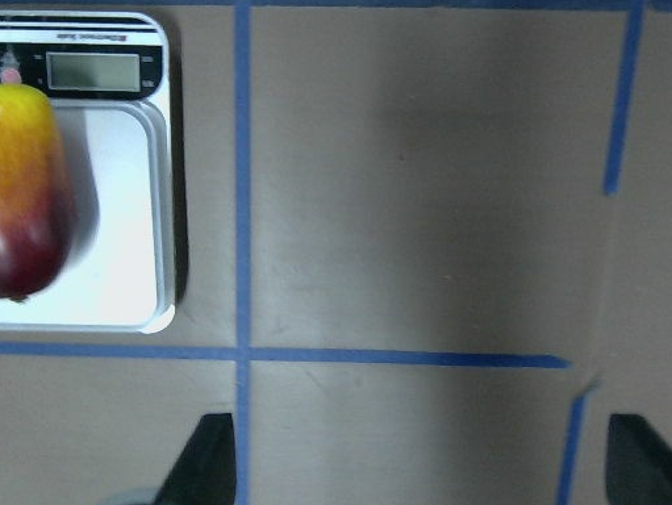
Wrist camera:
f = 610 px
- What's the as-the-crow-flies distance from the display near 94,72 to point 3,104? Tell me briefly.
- Approximately 5.6 cm.
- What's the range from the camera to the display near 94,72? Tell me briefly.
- About 37.8 cm.
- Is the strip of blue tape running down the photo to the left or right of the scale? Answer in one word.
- Right
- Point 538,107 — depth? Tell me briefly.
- Roughly 38.7 cm.
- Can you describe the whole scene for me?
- A brown surface is marked off into sections with strips of blue tape, some of which have gaps between them. At the left, a red and yellow fruit that looks like a mango rests on a digital scale with a silver tray, while the large section beside it is empty. Two dark gripper tips show at the bottom edge.
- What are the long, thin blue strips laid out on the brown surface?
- Strips of tape
